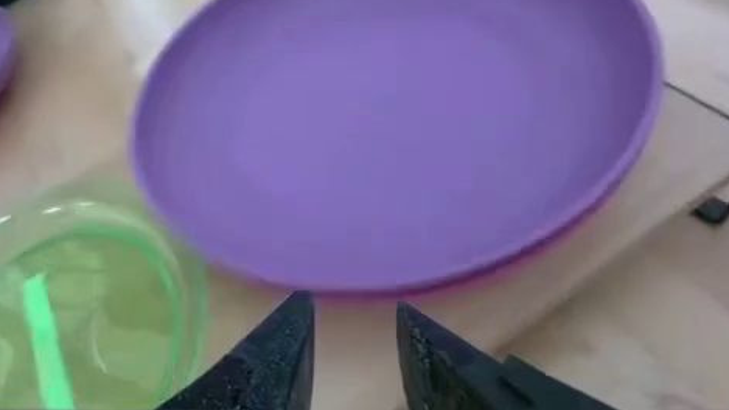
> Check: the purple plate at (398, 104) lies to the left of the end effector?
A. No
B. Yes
A
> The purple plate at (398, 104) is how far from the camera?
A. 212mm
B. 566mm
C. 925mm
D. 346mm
A
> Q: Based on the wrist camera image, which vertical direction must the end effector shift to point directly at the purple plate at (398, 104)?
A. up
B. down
A
